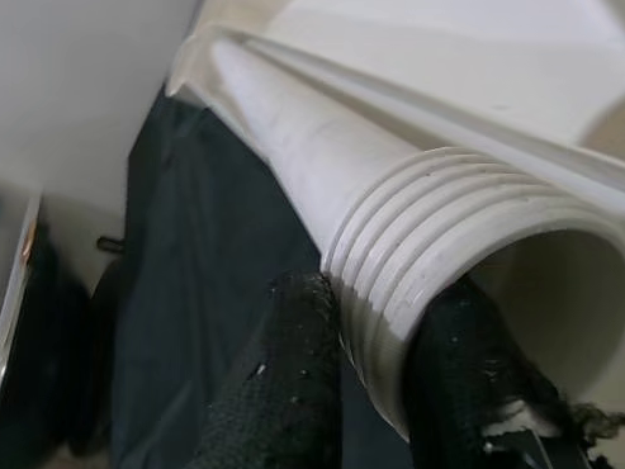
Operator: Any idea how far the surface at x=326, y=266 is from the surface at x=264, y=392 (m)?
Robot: 0.035 metres
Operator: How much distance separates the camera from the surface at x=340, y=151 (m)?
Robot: 0.124 metres
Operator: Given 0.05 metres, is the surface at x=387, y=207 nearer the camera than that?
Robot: No
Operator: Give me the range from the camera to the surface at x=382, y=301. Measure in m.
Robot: 0.075 metres
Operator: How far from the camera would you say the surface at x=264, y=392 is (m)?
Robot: 0.062 metres
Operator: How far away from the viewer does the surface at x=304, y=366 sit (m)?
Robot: 0.064 metres
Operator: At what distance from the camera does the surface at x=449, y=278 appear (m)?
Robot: 0.069 metres
